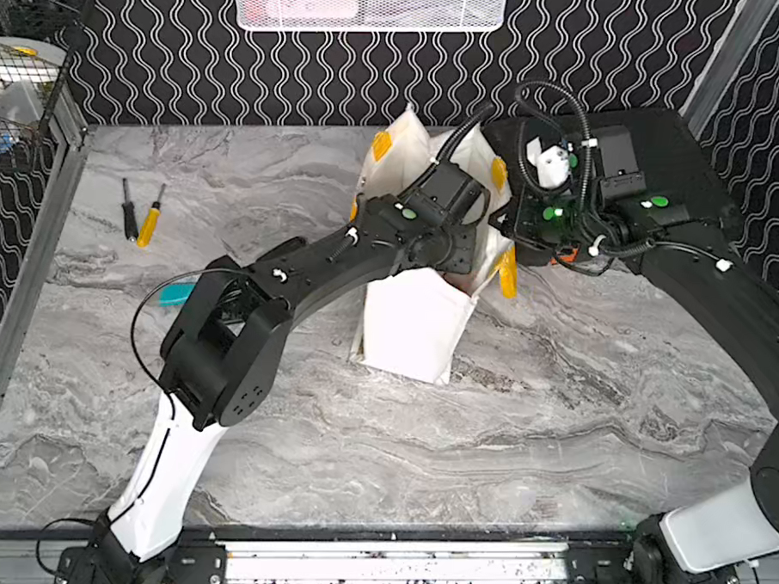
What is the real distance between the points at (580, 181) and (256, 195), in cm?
61.6
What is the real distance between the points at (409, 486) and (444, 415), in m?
0.11
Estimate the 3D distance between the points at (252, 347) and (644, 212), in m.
0.39
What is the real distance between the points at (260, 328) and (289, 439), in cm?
40.4
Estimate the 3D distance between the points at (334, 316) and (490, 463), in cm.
30.1
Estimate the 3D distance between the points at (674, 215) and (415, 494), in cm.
48.3
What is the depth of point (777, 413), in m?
0.48
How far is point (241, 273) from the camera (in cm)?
56.4
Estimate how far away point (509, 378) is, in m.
0.92
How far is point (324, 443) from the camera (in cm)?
86.7
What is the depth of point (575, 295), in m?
1.01
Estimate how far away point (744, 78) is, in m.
1.10
